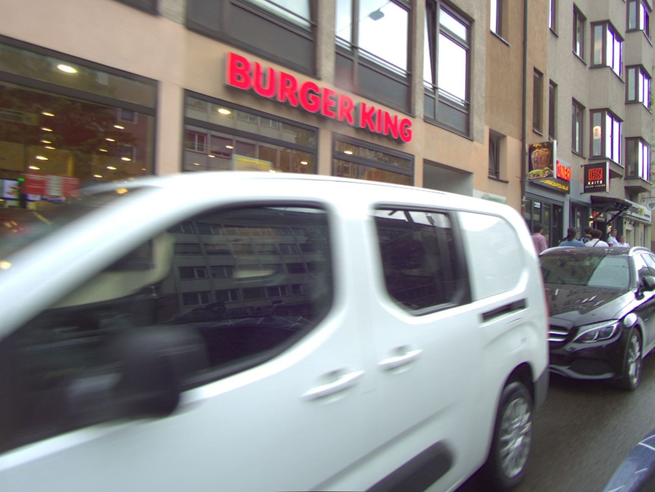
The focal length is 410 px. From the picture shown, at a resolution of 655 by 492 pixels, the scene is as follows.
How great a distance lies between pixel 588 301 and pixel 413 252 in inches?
132

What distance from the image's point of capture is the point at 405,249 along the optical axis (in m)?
2.20

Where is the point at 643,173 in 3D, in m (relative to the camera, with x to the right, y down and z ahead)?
(14.26, -3.14, 18.44)

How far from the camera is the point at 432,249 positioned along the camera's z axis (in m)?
2.16

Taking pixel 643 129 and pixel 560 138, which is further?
pixel 643 129

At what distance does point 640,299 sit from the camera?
4.66 meters

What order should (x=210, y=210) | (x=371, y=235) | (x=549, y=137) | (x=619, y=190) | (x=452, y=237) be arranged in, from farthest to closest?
(x=619, y=190) > (x=549, y=137) > (x=452, y=237) > (x=371, y=235) > (x=210, y=210)

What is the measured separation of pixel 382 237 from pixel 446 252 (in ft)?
1.65

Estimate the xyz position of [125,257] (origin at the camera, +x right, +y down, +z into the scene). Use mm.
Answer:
(-640, 35, 1280)

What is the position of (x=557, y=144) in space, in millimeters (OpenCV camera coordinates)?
(6126, -2603, 10861)

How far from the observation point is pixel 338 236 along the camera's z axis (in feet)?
5.27

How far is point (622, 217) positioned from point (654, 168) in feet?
20.0

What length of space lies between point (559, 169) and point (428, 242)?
498 inches

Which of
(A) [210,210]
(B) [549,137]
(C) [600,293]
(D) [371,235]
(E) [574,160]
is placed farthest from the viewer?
(E) [574,160]

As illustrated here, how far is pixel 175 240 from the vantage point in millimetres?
1127

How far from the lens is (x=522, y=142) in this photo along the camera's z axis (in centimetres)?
1128

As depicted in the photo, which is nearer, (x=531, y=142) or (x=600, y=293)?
(x=600, y=293)

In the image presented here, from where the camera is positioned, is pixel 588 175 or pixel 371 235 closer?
pixel 371 235

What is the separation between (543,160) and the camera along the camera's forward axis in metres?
11.1

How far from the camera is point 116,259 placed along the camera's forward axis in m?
1.28

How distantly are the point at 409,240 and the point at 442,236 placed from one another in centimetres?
31

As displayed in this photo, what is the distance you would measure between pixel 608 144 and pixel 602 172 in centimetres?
176

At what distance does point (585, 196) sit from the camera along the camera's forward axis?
48.1 feet
